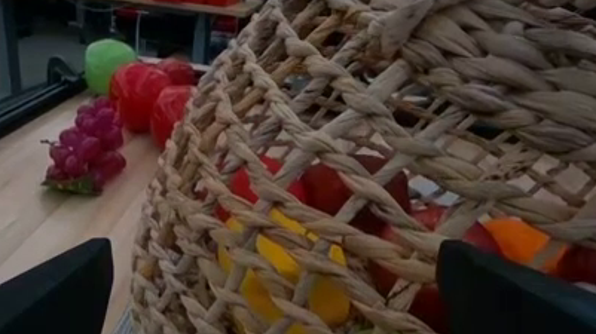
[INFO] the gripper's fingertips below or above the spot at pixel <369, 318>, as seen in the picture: above
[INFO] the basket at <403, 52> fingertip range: 76 mm
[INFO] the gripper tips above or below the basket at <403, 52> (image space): below
